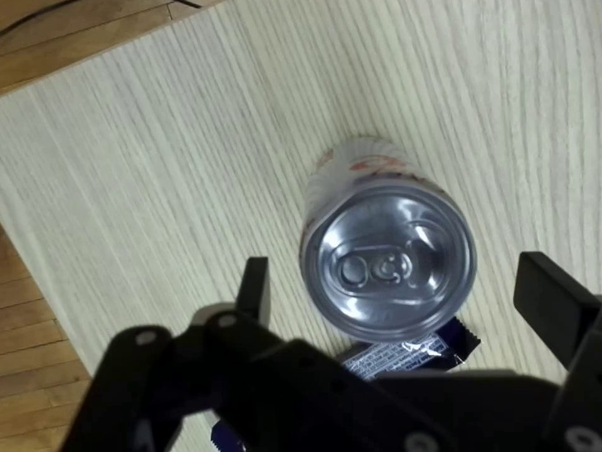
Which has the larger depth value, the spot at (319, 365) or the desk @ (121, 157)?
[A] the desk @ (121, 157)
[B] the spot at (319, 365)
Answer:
[A]
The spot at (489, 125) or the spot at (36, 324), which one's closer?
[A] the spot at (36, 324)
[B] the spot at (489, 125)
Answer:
[B]
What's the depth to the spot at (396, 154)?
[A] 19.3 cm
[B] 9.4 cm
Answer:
[A]
